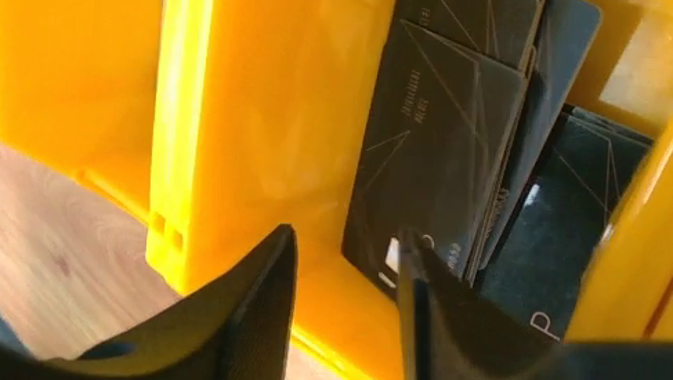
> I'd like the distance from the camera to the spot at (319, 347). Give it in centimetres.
about 19.5 centimetres
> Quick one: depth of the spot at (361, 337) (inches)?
about 7.7 inches
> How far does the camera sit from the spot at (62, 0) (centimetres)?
about 23.5 centimetres
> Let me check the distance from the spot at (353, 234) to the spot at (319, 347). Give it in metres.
about 0.043 metres
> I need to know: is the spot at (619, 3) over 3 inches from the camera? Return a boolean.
true
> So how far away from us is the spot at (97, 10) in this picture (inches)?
about 9.7 inches
